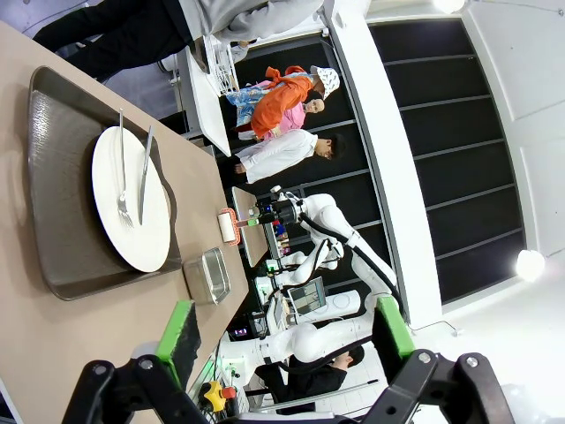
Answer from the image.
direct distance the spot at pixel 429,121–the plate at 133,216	494.0 centimetres
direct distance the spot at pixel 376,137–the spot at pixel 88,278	463.9 centimetres
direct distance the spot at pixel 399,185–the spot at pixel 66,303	469.6 centimetres
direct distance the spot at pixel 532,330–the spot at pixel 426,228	226.3 centimetres
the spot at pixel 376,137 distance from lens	450.9 centimetres
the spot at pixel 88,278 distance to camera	36.1 centimetres
